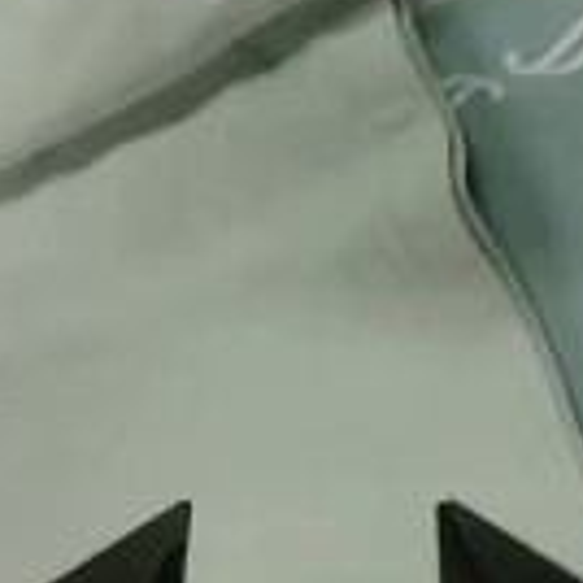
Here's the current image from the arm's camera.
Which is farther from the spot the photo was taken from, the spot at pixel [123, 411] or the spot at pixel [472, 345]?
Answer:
the spot at pixel [123, 411]
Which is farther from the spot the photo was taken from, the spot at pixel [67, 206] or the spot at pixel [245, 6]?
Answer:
the spot at pixel [67, 206]
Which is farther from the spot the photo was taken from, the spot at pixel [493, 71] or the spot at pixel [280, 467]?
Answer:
the spot at pixel [280, 467]
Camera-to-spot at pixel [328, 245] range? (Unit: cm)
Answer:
around 25.0 cm
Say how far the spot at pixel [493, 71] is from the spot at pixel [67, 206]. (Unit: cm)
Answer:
around 13.9 cm
